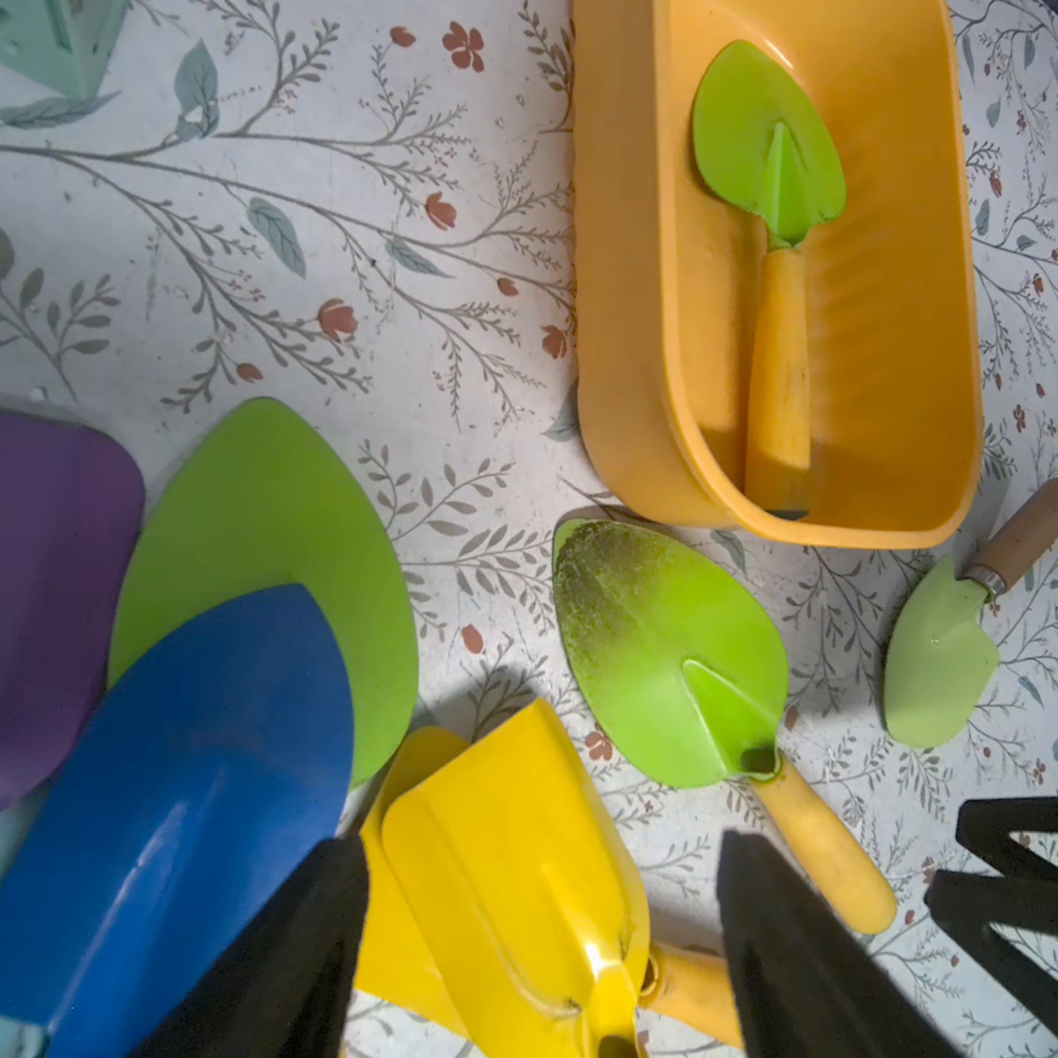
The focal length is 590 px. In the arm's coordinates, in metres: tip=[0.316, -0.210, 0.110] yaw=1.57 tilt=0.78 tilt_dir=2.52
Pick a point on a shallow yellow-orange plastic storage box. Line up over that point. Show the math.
Shallow yellow-orange plastic storage box: pixel (668, 252)
Where the gripper would land: (373, 754)
Error right in the picture ≈ 0.057 m
Error up in the picture ≈ 0.130 m
Picture right, in the arm's axes = (cos(yaw), sin(yaw)) = (cos(1.57), sin(1.57)) = (0.001, 1.000)
Picture up, in the arm's axes = (-sin(yaw), cos(yaw)) = (-1.000, 0.001)
Move = error right · picture right + error up · picture up = 0.057 · (0.001, 1.000) + 0.130 · (-1.000, 0.001) = (-0.130, 0.057) m
Goal = tip + move = (0.316, -0.210) + (-0.130, 0.057) = (0.186, -0.153) m
Length of the move = √((-0.130)² + 0.057²) = 0.142 m
Lined up before moving (within 0.02 m)? 0.142 ≥ 0.02, so no
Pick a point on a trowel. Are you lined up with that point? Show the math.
Trowel: pixel (944, 656)
Where the gripper would land: (373, 754)
Error right in the picture ≈ 0.292 m
Error up in the picture ≈ 0.018 m
Picture right, in the arm's axes = (cos(yaw), sin(yaw)) = (cos(1.57), sin(1.57)) = (0.001, 1.000)
Picture up, in the arm's axes = (-sin(yaw), cos(yaw)) = (-1.000, 0.001)
Move = error right · picture right + error up · picture up = 0.292 · (0.001, 1.000) + 0.018 · (-1.000, 0.001) = (-0.018, 0.292) m
Goal = tip + move = (0.316, -0.210) + (-0.018, 0.292) = (0.298, 0.082) m
Length of the move = √((-0.018)² + 0.292²) = 0.293 m
Lined up (within 0.02 m)? 0.293 ≥ 0.02, so no
